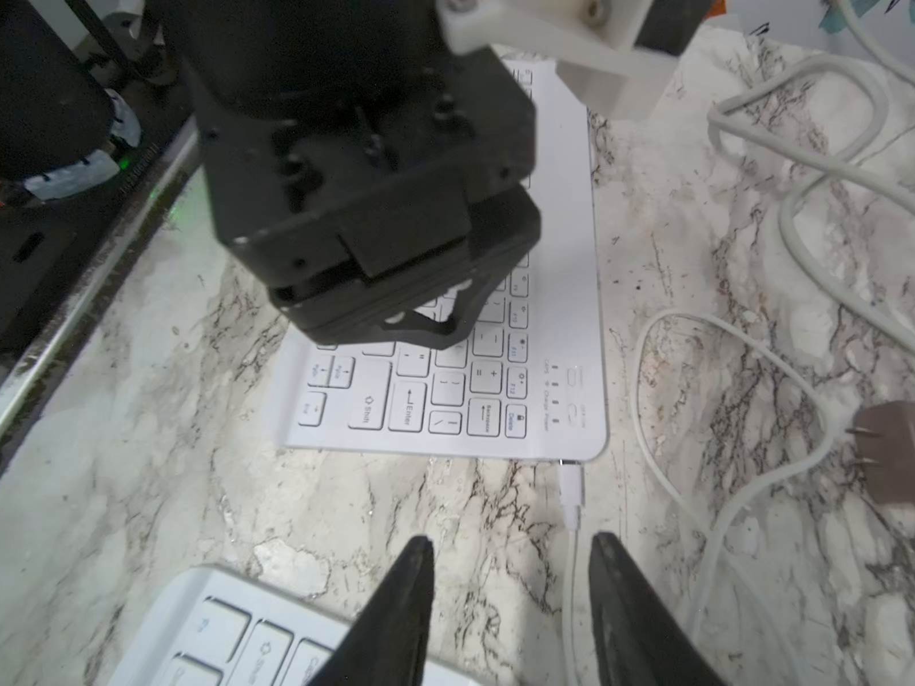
How far forward of the tool tip is the keyboard near 508,394, along the tool axis? Tell me briefly. Answer: Approx. 87mm.
hand lined up w/ the keyboard near 508,394 to within 30mm? Answer: yes
